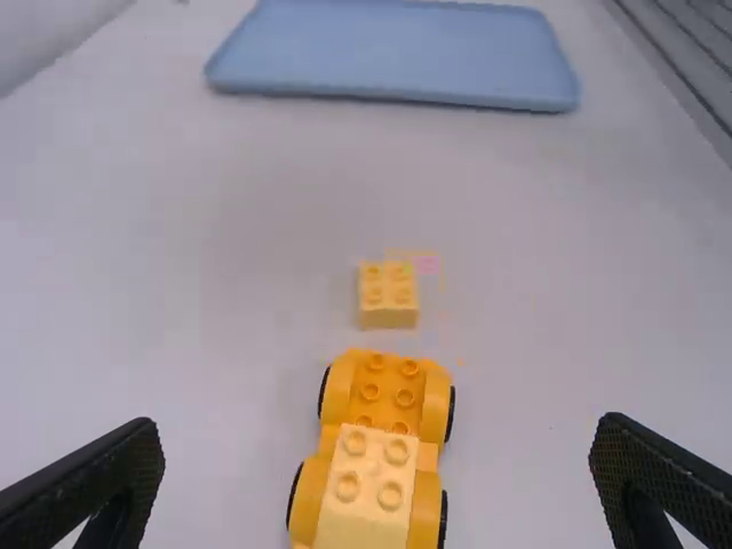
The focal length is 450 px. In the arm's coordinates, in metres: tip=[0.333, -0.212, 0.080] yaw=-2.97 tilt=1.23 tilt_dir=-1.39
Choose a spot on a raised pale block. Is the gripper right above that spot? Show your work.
Raised pale block: pixel (370, 486)
Spot straight below the gripper: (385, 542)
Gap right in the picture ~ -0.006 m
Gap up in the picture ~ 0.017 m
Picture right, in the arm's axes = (cos(yaw), sin(yaw)) = (cos(-2.97), sin(-2.97)) = (-0.985, -0.171)
Picture up, in the arm's axes = (-sin(yaw), cos(yaw)) = (0.171, -0.985)
Move = gap right * picture right + gap up * picture up = -0.006 * (-0.985, -0.171) + 0.017 * (0.171, -0.985) = (0.009, -0.016) m
New position = tip + move = (0.333, -0.212) + (0.009, -0.016) = (0.342, -0.228) m
Distance to move = sqrt(0.009**2 + (-0.016)**2) = 0.018 m
Lined up (within 0.02 m)? 0.018 < 0.02, so yes
